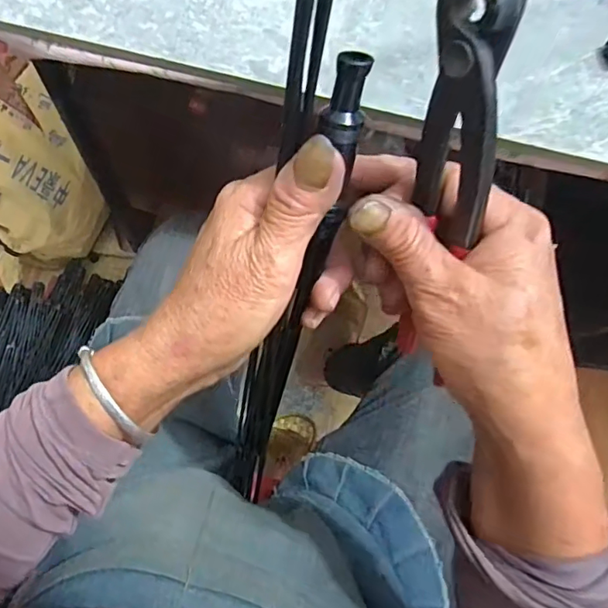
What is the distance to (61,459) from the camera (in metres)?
0.22

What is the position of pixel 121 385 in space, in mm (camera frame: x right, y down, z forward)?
(-84, 37, 224)

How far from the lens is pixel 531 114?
37.1cm

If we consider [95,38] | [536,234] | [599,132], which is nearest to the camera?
[536,234]

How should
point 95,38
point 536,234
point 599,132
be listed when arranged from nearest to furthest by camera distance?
point 536,234 < point 95,38 < point 599,132

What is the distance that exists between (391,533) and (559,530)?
0.826 ft

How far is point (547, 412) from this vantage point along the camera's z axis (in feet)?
0.73

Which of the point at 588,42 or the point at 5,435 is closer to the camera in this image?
the point at 5,435

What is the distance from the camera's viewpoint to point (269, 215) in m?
0.21

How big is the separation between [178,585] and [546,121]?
1.216 feet

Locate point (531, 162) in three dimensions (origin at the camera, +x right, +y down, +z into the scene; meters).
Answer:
(0.150, -0.099, 0.391)

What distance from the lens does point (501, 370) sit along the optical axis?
8.61 inches

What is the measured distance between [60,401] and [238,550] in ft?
0.56

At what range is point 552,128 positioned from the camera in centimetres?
37.2

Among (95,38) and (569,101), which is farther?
(569,101)

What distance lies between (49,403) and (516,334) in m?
0.20

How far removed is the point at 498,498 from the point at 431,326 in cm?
8.8

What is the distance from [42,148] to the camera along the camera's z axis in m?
0.87

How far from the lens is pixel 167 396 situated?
9.23 inches

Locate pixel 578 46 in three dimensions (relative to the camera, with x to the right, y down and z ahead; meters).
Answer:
(0.180, -0.177, 0.390)

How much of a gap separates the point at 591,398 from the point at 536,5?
1.01 meters

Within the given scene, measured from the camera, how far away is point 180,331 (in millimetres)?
221
